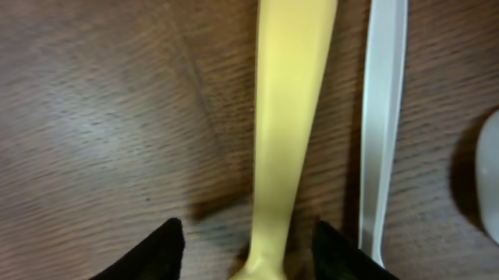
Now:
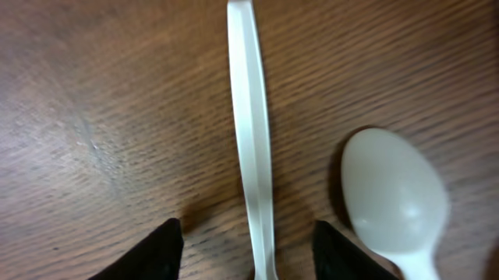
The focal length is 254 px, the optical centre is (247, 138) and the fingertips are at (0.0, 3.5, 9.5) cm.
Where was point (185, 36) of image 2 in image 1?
out of view
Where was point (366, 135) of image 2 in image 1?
out of view
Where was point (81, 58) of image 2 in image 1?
[205, 2]
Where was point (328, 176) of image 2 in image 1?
[454, 154]
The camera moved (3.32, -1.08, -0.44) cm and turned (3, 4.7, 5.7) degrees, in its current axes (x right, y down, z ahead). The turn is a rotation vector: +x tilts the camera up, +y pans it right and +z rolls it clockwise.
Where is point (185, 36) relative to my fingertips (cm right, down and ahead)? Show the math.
Same point in image 1: out of view, so can't triangulate
Depth by eye ≈ 8.6 cm
Right of the camera = (x - centre x) × depth / focal length = (185 - 247) × 8.6 / 254 = -2.1 cm
Down from the camera = (y - centre y) × depth / focal length = (36 - 138) × 8.6 / 254 = -3.5 cm
Offset = (right, down, depth) - fingertips = (-2.1, -3.5, 8.6) - (0.0, 3.5, 9.5) = (-2.1, -7.0, -0.9) cm
If I closed now, would that point be between the fingertips? no
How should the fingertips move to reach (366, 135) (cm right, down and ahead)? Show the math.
Same point in image 1: out of view, so can't triangulate
Depth by eye ≈ 9.1 cm
Right of the camera = (x - centre x) × depth / focal length = (366 - 247) × 9.1 / 254 = 4.3 cm
Down from the camera = (y - centre y) × depth / focal length = (135 - 138) × 9.1 / 254 = -0.1 cm
Offset = (right, down, depth) - fingertips = (4.3, -0.1, 9.1) - (0.0, 3.5, 9.5) = (4.3, -3.6, -0.4) cm
If I closed now, would that point be between the fingertips? no
